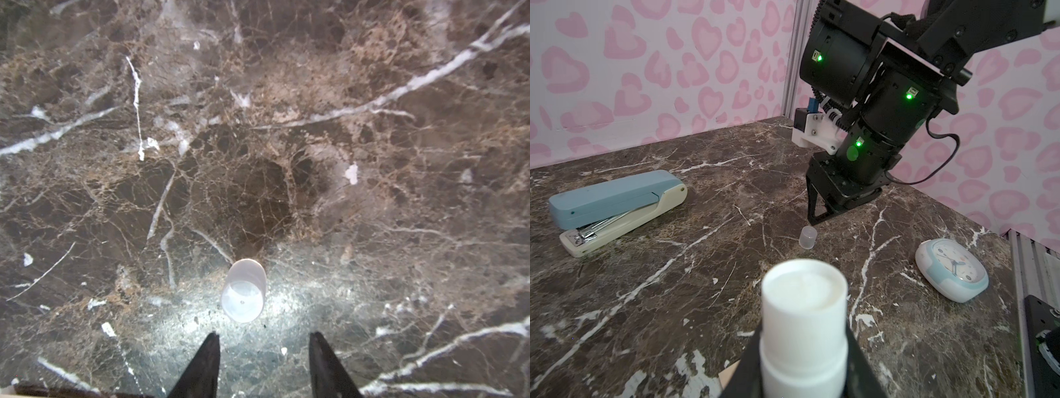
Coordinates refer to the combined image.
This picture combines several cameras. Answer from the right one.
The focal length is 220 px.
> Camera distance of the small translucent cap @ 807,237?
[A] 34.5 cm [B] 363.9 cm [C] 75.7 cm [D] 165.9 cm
A
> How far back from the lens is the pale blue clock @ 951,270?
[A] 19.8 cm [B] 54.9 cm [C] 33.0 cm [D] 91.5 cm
C
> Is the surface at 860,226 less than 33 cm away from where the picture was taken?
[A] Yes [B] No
B
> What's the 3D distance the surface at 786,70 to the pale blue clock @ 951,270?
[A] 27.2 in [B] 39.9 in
A
